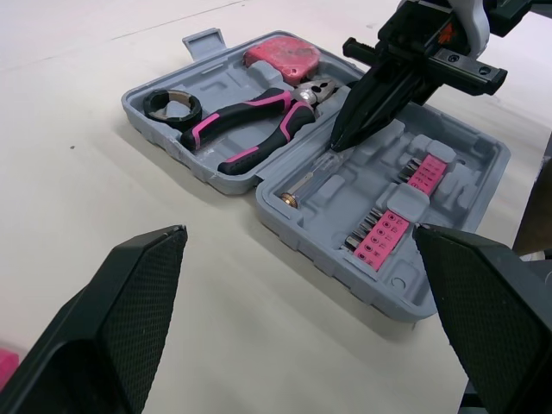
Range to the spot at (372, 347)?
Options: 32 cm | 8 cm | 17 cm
17 cm
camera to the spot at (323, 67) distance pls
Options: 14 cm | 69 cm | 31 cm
31 cm
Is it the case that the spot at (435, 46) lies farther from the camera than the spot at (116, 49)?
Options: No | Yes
No
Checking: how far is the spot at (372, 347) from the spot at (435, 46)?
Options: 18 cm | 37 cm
18 cm
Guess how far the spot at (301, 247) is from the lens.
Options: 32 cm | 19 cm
19 cm
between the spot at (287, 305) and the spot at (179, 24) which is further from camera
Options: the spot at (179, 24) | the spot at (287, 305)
the spot at (179, 24)
